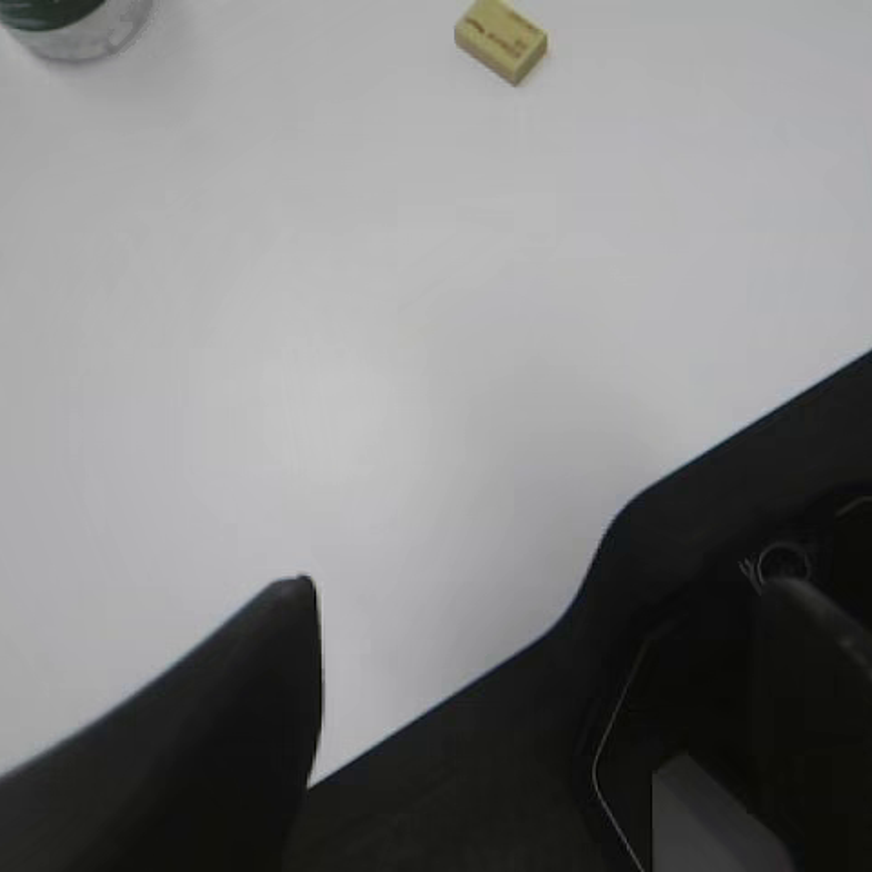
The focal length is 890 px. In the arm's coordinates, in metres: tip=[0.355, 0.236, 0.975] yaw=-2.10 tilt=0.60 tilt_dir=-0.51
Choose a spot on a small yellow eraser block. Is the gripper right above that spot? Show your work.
Small yellow eraser block: at (491, 31)
Going straight down, the gripper lands at: (531, 637)
Gap right in the image ≈ -0.015 m
Gap up in the image ≈ 0.230 m
Image right, in the arm's axes = (cos(yaw), sin(yaw)) = (cos(-2.10), sin(-2.10)) = (-0.505, -0.863)
Image up, in the arm's axes = (-sin(yaw), cos(yaw)) = (0.863, -0.505)
Move = gap right × image right + gap up × image up = -0.015 × (-0.505, -0.863) + 0.230 × (0.863, -0.505) = (0.206, -0.103) m
New position = tip + move = (0.355, 0.236) + (0.206, -0.103) = (0.561, 0.133) m
Length of the move = √(0.206² + (-0.103)²) = 0.230 m
Lined up (within 0.02 m)? 0.230 ≥ 0.02, so no
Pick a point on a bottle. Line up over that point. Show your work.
Bottle: at (60, 28)
Going straight down, the gripper lands at: (531, 637)
Gap right in the image ≈ -0.175 m
Gap up in the image ≈ 0.221 m
Image right, in the arm's axes = (cos(yaw), sin(yaw)) = (cos(-2.10), sin(-2.10)) = (-0.505, -0.863)
Image up, in the arm's axes = (-sin(yaw), cos(yaw)) = (0.863, -0.505)
Move = gap right × image right + gap up × image up = -0.175 × (-0.505, -0.863) + 0.221 × (0.863, -0.505) = (0.279, 0.039) m
New position = tip + move = (0.355, 0.236) + (0.279, 0.039) = (0.634, 0.275) m
Length of the move = √(0.279² + 0.039²) = 0.282 m
Lined up already (within 0.02 m)? 0.282 ≥ 0.02, so no
